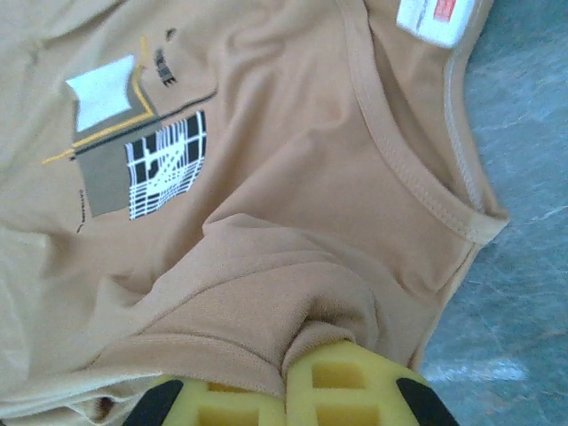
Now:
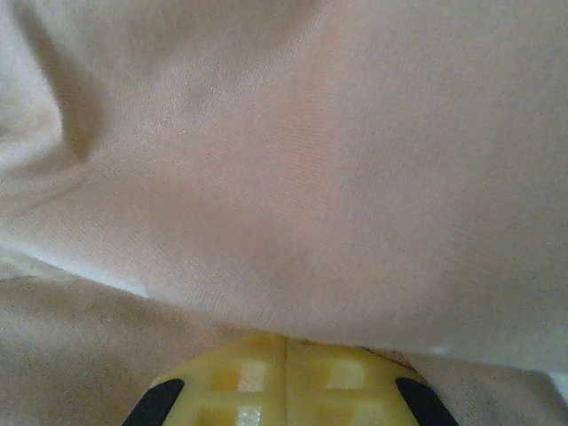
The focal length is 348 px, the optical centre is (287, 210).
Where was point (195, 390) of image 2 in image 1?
on the gripper
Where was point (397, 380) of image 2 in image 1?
on the gripper
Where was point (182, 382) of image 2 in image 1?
on the gripper
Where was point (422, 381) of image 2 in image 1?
on the gripper
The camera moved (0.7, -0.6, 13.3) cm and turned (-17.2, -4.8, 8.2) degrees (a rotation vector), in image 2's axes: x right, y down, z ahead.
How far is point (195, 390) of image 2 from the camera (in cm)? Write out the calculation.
In image 1: it moves with the camera, so can't triangulate
Estimated depth: about 6.0 cm
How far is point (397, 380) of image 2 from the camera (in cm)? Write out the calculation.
In image 1: it moves with the camera, so can't triangulate
Estimated depth: about 6.2 cm
